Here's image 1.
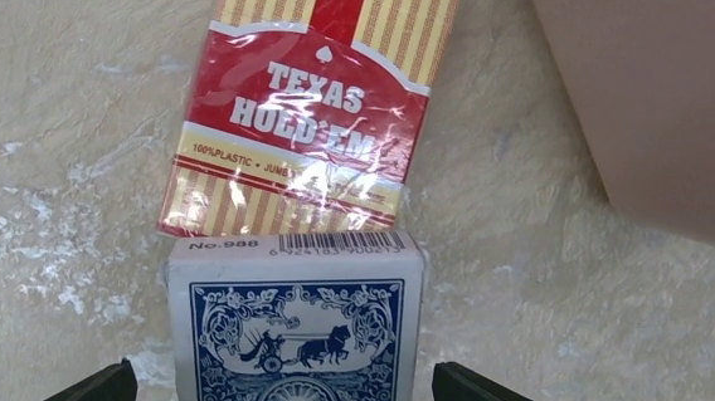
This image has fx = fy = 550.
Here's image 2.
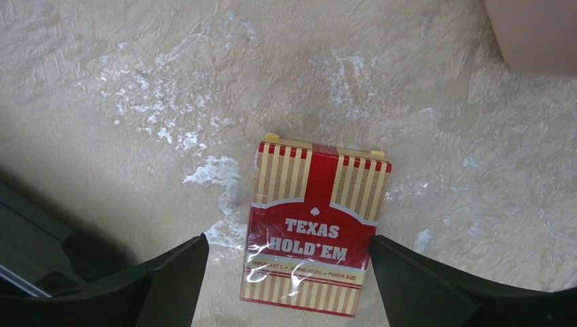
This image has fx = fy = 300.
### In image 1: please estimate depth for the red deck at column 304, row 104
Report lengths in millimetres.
152mm

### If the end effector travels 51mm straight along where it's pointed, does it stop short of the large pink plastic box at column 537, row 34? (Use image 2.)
no

